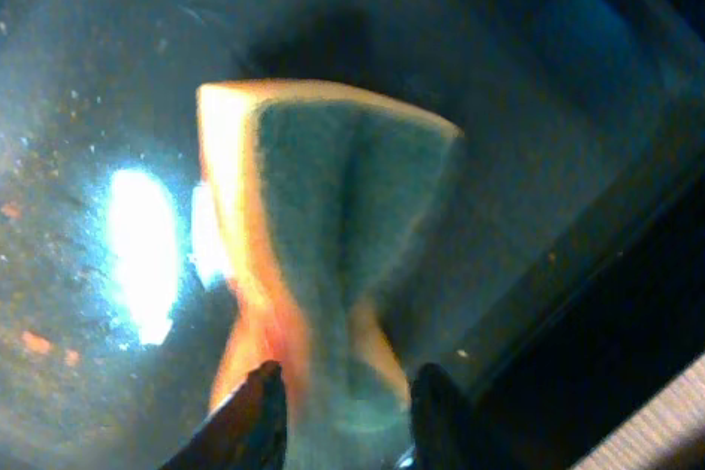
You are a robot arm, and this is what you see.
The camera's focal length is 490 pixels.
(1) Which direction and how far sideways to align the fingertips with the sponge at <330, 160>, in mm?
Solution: left: 3
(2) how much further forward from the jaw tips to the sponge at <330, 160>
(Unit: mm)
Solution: 32
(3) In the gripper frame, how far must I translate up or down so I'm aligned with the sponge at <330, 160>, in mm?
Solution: up: 36
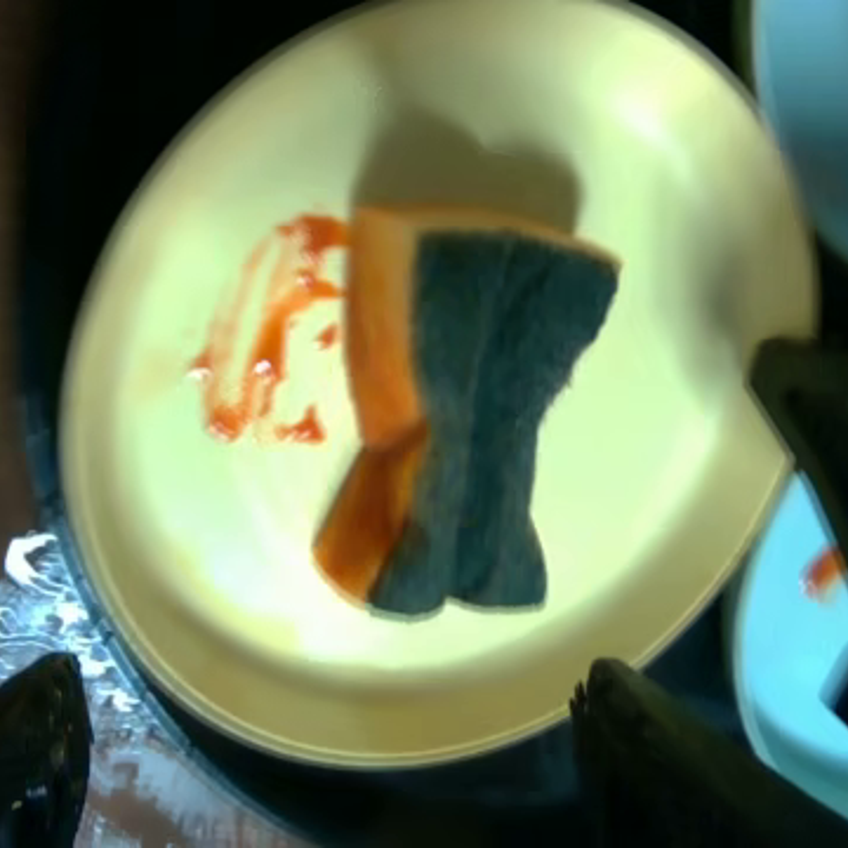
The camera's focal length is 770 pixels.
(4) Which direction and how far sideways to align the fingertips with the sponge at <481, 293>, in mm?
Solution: right: 30
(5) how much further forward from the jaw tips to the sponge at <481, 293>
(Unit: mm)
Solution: 75
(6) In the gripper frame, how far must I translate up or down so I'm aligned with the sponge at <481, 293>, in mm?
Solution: up: 30
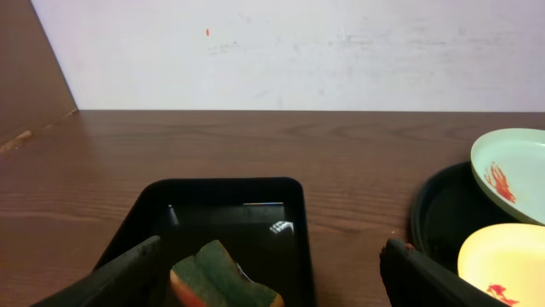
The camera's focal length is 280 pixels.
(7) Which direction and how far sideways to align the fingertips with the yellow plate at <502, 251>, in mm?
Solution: right: 224
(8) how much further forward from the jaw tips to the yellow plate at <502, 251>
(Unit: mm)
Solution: 129
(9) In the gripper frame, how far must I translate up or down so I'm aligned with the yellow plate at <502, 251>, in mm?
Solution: down: 132
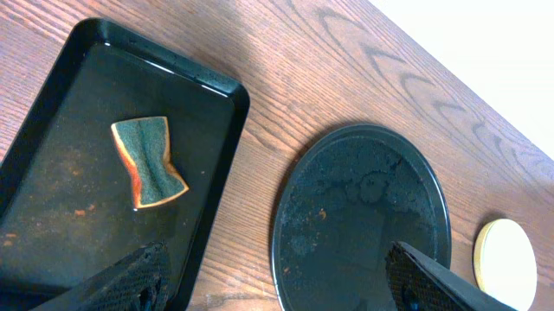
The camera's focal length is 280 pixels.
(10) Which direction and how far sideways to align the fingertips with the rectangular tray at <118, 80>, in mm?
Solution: left: 178
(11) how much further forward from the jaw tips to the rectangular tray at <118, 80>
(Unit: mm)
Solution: 243
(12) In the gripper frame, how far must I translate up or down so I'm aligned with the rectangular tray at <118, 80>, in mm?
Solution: up: 11
